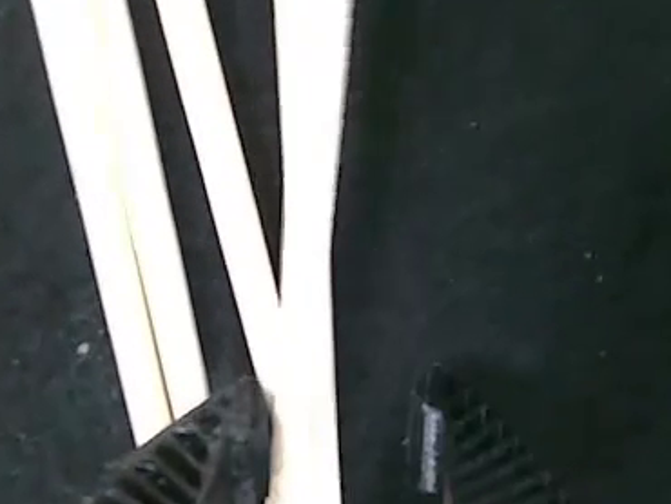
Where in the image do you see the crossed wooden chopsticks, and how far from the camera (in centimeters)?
[314,55], 11.5 centimeters

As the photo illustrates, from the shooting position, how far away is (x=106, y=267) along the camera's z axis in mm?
118

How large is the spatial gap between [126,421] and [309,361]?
3.0cm

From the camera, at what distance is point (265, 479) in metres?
0.122

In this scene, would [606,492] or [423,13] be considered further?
[606,492]

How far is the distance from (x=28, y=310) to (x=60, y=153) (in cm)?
2.4

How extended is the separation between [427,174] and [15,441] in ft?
0.242

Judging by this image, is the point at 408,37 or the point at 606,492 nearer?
the point at 408,37

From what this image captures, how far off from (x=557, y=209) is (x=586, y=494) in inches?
1.99

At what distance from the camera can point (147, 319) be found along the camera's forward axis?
0.400 ft

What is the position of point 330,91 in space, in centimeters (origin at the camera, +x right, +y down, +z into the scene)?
(-0.1, -2.2, 11.7)

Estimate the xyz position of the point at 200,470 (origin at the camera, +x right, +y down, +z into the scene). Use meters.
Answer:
(-0.017, 0.028, 0.105)

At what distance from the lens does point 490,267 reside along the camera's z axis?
12.7cm

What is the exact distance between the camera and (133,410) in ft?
0.406

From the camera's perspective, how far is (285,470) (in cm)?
12.8

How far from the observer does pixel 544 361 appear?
0.433ft

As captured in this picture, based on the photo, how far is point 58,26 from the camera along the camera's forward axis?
0.109 m
